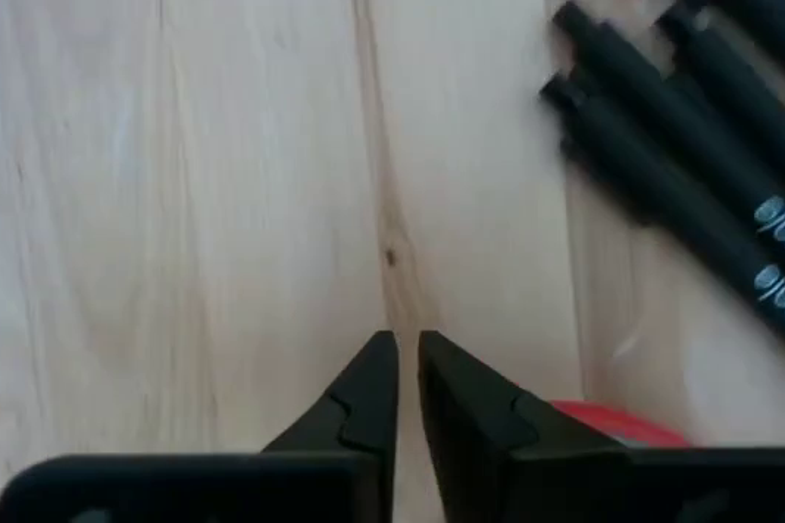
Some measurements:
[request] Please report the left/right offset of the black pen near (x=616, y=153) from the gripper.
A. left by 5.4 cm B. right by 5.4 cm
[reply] B
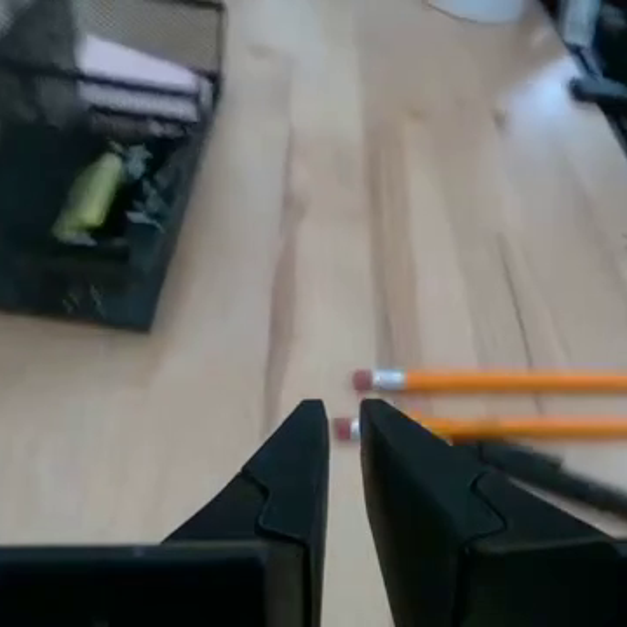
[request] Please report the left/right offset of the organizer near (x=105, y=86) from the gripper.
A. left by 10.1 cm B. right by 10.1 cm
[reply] A
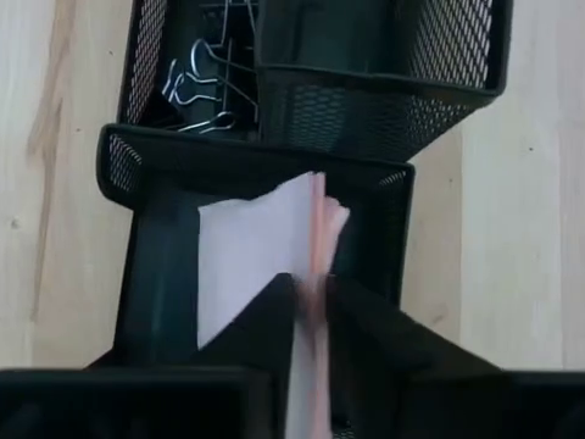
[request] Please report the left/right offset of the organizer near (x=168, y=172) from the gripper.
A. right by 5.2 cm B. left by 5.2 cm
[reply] B
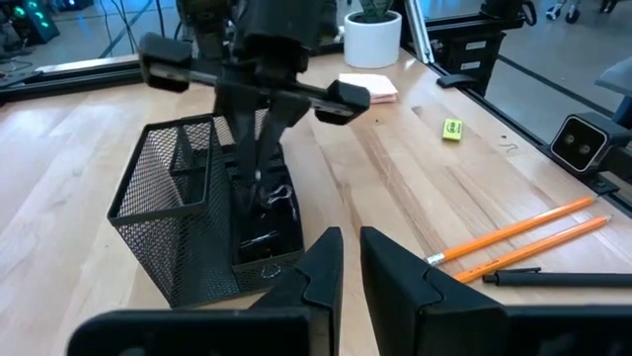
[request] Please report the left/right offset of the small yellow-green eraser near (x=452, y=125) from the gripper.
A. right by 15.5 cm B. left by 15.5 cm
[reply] A
